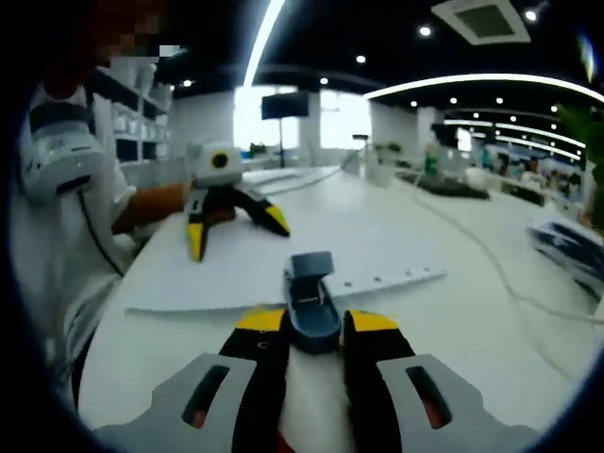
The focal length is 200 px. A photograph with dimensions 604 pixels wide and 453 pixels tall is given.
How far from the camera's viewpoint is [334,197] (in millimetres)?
454

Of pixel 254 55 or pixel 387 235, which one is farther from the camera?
pixel 254 55

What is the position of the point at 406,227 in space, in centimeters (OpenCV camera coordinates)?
(13.9, 1.2, 27.7)

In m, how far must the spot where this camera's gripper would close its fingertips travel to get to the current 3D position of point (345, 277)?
0.046

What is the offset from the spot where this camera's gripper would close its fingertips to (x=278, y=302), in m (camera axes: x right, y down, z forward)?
(-0.037, 0.006, 0.013)

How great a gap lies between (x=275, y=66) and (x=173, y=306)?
4.433 meters

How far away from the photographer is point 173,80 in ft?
8.403

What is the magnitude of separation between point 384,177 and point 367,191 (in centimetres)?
11.3

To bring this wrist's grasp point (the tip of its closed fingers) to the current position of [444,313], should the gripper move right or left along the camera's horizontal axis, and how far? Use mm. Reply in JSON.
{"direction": "right", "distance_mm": 87}

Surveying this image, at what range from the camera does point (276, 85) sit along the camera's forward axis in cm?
390.7

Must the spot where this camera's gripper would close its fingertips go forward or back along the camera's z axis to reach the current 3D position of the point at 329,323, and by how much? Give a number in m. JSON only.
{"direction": "back", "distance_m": 0.028}

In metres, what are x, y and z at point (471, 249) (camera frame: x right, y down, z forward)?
(0.204, 0.038, 0.198)

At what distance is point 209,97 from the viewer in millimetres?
3505

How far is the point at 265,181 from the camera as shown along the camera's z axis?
0.650m

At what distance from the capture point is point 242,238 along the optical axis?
250 mm

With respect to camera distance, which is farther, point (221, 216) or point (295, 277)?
point (221, 216)

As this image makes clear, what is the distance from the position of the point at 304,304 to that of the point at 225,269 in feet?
0.343

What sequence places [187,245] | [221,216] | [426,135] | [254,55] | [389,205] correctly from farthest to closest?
[426,135] > [254,55] > [389,205] > [221,216] > [187,245]

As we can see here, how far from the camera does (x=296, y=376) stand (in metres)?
0.083

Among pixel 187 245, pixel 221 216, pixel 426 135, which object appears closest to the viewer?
pixel 187 245

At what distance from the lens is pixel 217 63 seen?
103.71 inches

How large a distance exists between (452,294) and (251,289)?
17.1 centimetres

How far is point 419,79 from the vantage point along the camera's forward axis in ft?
10.227

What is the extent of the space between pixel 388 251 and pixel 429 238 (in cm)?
7.8

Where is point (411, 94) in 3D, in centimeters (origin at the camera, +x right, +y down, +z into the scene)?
(273.5, -350.1, 431.9)

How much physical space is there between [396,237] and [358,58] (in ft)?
13.297

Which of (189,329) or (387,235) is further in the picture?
(387,235)
